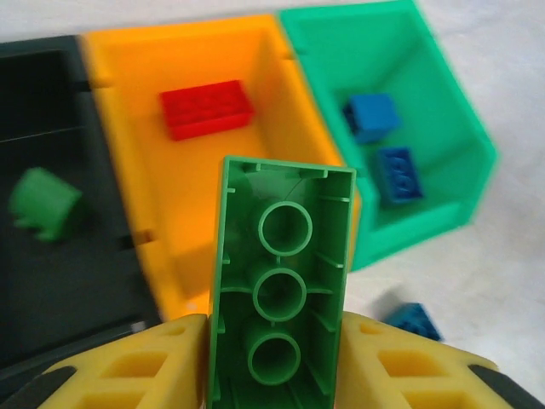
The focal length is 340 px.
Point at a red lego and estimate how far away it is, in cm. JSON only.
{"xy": [196, 111], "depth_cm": 24.6}
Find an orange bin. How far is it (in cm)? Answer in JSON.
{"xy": [169, 179], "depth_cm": 25.1}
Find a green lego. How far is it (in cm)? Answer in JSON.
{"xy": [284, 226], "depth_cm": 8.8}
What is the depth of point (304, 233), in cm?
8.0
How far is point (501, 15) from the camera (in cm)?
40.3
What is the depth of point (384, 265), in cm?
27.9
